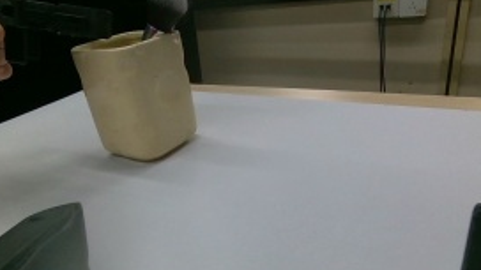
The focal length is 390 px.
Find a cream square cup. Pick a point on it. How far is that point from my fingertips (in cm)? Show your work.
Where the fingertips would meet: pixel (268, 212), depth ≈ 11.2 cm
Cream square cup: pixel (129, 71), depth ≈ 32.5 cm
Forward = object depth - fingertip depth = 32.5 - 11.2 = 21.3 cm
Right of the fingertips ≈ -10.0 cm
Down from the fingertips ≈ -10.7 cm
Total distance = √(forward² + right² + down²) = √(21.3² + (-10.0)² + (-10.7)²) = 25.8 cm
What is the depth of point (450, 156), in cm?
30.6
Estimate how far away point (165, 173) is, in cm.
34.9
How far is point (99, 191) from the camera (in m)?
0.34
